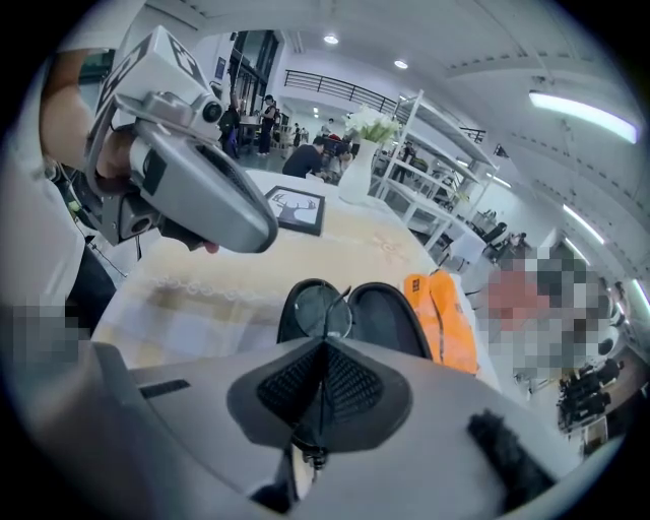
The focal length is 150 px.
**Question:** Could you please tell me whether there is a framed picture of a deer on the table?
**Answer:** Yes, there is.

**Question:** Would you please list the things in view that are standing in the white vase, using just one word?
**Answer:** Flowers

**Question:** Compare the point at (237, 243) with the point at (466, 249): which one is closer to the camera?
**Answer:** the point at (237, 243)

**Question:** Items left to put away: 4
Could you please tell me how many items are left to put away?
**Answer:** There are 4 items left to put away.

**Question:** How far is the open case at (391, 319) from where the picture was taken, in centimeters?
**Answer:** 17.1 cm

**Question:** Distance, the point at (355, 131) to the open case at (391, 319), in centimeters?
**Answer:** 48.9 cm

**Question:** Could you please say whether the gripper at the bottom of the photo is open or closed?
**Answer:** Closed, or nearly so.

